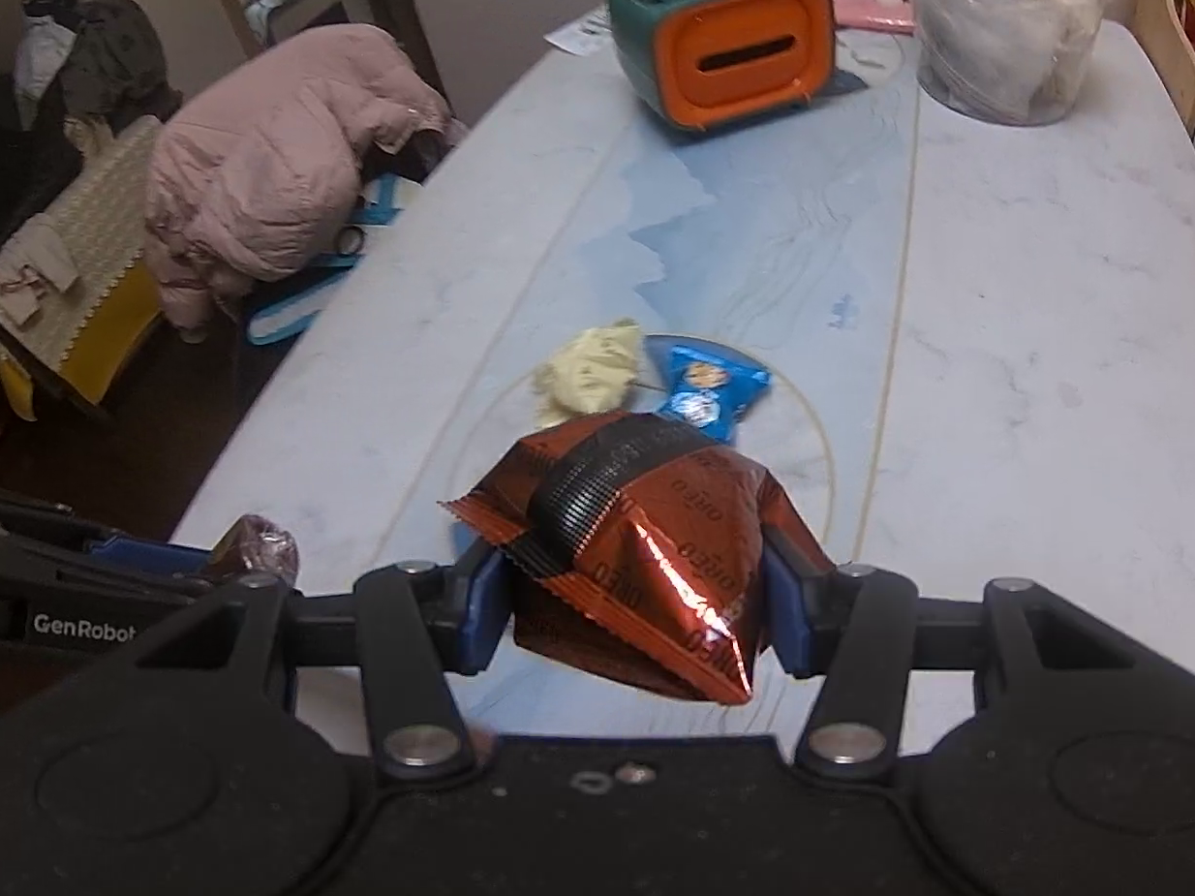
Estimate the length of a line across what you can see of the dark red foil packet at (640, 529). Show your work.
Real size ≈ 5.0 cm
Endpoints: (567, 661), (696, 430)
Size in pixels = √((696 - 567)² + (661 - 430)²) = 265 px
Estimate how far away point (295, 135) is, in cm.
101.5
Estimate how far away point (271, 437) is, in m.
0.531
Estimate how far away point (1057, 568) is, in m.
0.365
